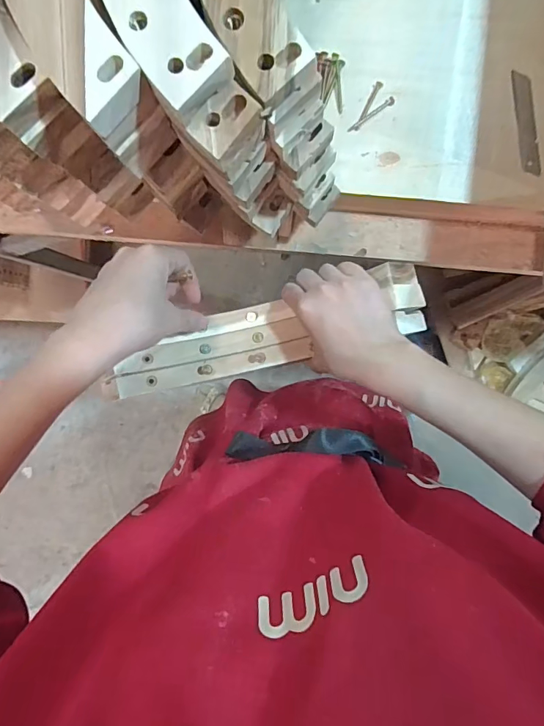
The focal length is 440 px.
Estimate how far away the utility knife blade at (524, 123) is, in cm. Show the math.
Endpoints: (520, 72), (532, 174)
True span: about 10.2 cm
Span in the image = sqrt((532 - 520)^2 + (174 - 72)^2) = 103 px
Depth = focal length * true span / span in the image = 440 * 10.2 / 103 = 43.6 cm
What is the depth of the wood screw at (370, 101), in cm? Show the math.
Endpoints: (381, 81), (359, 118)
True span: about 4.2 cm
Span in the image = sqrt((381 - 359)^2 + (118 - 81)^2) = 43 px
Depth = focal length * true span / span in the image = 440 * 4.2 / 43 = 43.0 cm
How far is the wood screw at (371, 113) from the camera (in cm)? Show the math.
Endpoints: (348, 131), (394, 97)
True span: about 5.8 cm
Span in the image = sqrt((394 - 348)^2 + (131 - 97)^2) = 57 px
Depth = focal length * true span / span in the image = 440 * 5.8 / 57 = 44.8 cm
